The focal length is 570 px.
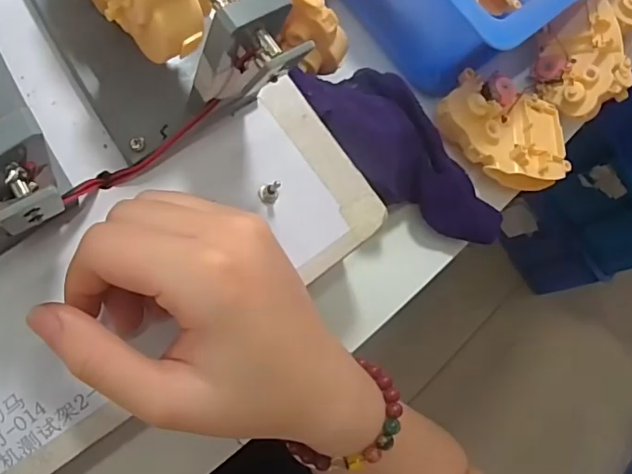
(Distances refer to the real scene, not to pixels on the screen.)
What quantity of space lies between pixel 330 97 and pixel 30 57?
151 mm

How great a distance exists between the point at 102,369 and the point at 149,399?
0.017 m

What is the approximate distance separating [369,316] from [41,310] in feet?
0.669

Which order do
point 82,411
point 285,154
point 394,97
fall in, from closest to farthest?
point 82,411 → point 285,154 → point 394,97

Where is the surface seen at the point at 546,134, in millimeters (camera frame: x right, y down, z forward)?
(164, -70, 379)

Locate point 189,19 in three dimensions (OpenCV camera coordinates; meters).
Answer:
(-0.046, -0.076, 0.190)

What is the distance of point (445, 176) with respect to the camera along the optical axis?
334 millimetres

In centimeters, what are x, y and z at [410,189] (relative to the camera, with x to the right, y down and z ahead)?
(5.4, -2.7, 32.6)

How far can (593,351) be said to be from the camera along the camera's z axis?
133.7 cm

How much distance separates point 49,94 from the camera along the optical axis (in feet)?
0.747

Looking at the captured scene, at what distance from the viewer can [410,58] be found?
0.366 meters

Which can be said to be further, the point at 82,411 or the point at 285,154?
the point at 285,154

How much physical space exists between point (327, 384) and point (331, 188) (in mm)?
96

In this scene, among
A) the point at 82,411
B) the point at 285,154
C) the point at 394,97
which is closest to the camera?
the point at 82,411

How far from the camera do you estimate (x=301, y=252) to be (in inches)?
10.03

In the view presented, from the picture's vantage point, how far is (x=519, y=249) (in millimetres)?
1261

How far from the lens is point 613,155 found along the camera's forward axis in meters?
0.891

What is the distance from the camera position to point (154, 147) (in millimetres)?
231

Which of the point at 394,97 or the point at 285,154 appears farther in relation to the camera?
the point at 394,97

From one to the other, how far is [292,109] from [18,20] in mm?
141

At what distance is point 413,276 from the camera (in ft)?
1.149

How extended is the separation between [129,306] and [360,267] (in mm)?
165
